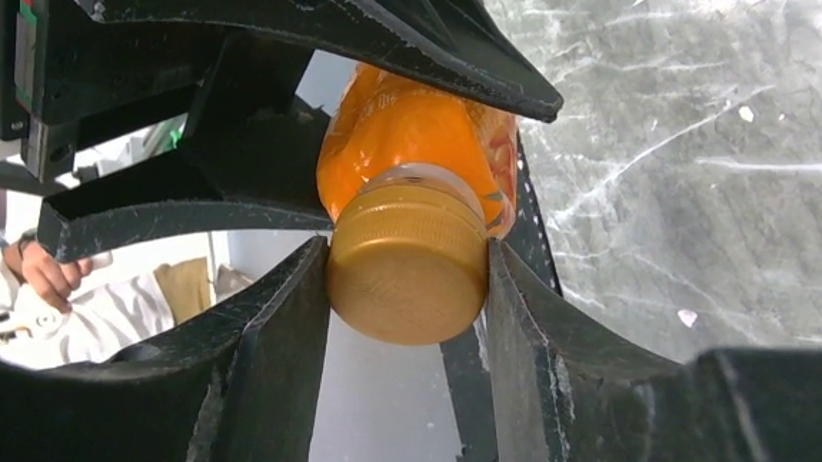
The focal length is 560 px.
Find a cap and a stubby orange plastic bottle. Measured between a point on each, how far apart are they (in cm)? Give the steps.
Cap: pixel (409, 242), depth ≈ 12.7 cm
Stubby orange plastic bottle: pixel (415, 173), depth ≈ 14.1 cm
Offset across the image ≈ 1.6 cm
Depth offset = 14.1 - 12.7 = 1.4 cm
Total distance = √(offset across the image² + depth offset²) = √(1.6² + 1.4²) = 2.1 cm
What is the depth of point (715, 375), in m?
0.034
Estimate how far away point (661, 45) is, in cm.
30.4
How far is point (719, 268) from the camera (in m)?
0.277
